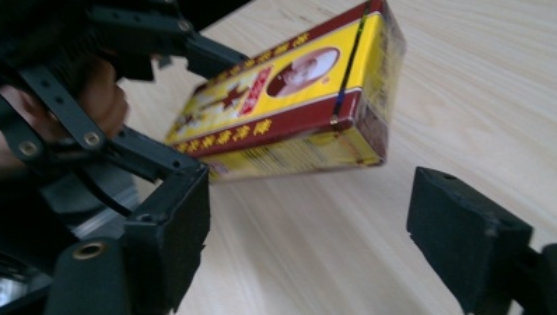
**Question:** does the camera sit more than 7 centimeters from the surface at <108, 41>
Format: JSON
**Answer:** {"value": true}

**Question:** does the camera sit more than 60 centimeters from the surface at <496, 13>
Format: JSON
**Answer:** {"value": false}

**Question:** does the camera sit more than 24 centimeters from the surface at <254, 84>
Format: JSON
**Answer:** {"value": false}

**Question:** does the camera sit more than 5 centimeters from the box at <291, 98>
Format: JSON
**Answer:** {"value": true}

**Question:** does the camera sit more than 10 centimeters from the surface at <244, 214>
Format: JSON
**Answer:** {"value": true}

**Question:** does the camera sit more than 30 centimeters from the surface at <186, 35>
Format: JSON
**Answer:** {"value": false}

